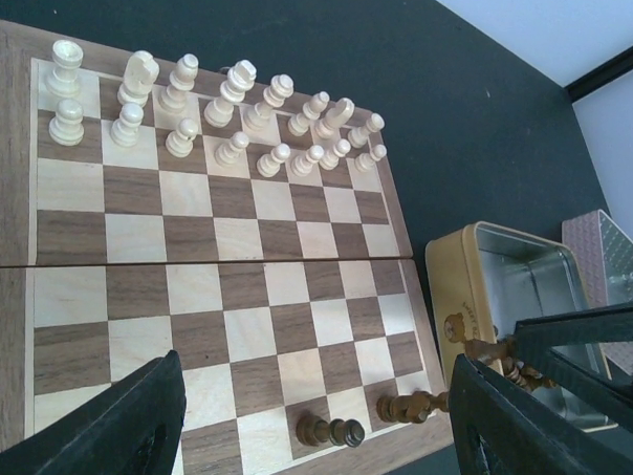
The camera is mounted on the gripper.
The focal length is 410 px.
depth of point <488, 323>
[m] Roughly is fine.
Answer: 0.33
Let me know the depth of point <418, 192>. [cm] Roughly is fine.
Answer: 43
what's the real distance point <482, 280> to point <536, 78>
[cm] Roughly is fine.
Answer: 58
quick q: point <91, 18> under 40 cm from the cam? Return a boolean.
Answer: true
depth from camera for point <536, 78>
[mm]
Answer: 741
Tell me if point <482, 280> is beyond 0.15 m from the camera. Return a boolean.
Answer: true
